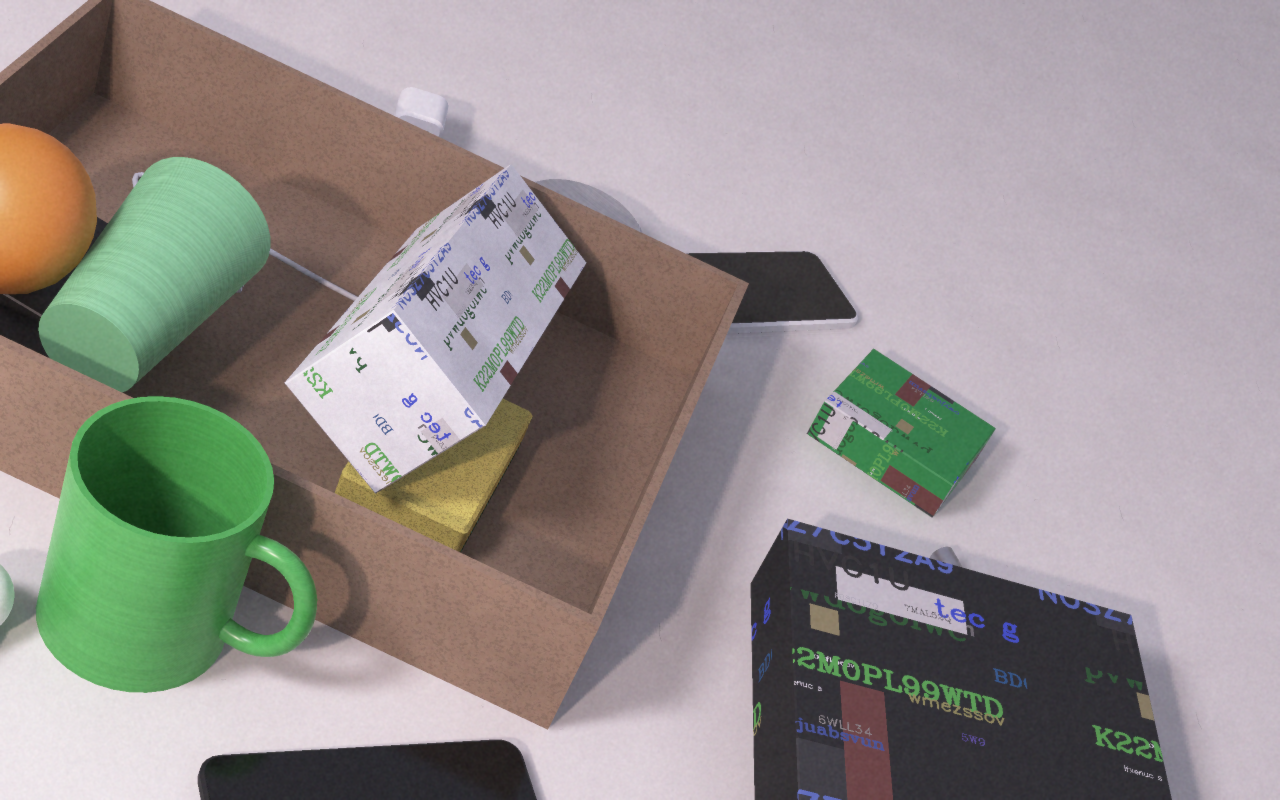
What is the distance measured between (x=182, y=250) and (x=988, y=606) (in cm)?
44.3

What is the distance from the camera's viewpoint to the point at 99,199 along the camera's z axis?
3.568 feet

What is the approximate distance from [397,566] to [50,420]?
17.2 centimetres

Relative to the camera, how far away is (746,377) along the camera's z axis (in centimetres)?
117.6

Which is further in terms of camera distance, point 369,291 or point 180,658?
point 369,291

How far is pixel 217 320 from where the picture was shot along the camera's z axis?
3.440ft

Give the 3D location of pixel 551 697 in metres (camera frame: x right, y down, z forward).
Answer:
(-0.041, 0.138, 0.912)

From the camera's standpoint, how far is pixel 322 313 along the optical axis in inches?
42.59

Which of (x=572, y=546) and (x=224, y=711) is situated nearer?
(x=224, y=711)

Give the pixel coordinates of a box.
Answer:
[901,431]

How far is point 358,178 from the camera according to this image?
1.139 meters

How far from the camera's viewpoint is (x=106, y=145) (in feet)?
3.687

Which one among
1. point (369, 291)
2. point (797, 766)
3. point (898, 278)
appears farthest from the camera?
point (898, 278)

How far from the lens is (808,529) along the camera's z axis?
1.011 meters

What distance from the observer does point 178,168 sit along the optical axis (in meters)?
0.971

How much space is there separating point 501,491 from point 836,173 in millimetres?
462

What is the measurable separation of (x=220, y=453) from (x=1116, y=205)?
843 mm

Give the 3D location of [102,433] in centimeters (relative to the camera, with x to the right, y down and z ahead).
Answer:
(-23.1, 1.4, 84.6)
